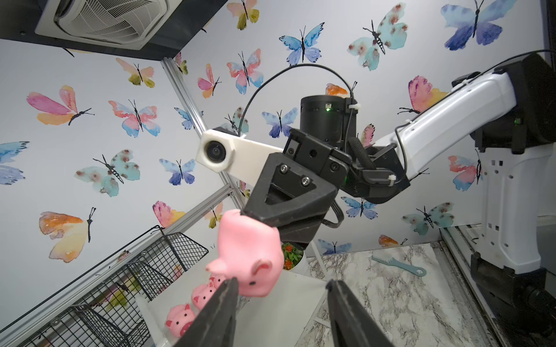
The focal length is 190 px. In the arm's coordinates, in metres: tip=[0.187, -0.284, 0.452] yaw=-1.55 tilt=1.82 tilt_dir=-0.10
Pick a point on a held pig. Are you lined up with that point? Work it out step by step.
Held pig: pixel (249, 259)
Going straight down, the gripper lands at: (280, 287)
Offset right in the image ≈ -0.007 m
Offset up in the image ≈ -0.001 m
Image right, in the arm's axes = (cos(yaw), sin(yaw)) = (cos(-1.55), sin(-1.55)) = (0.021, -1.000)
Image up, in the arm's axes = (-sin(yaw), cos(yaw)) = (1.000, 0.021)
Move = offset right × image right + offset up × image up = -0.007 × (0.021, -1.000) + (-0.001) × (1.000, 0.021) = (-0.001, 0.007) m
Target = tip + move = (0.187, -0.284) + (-0.001, 0.007) = (0.186, -0.277) m
Length of the move = √((-0.001)² + 0.007²) = 0.007 m
Lined up (within 0.02 m)? 0.007 < 0.02, so yes
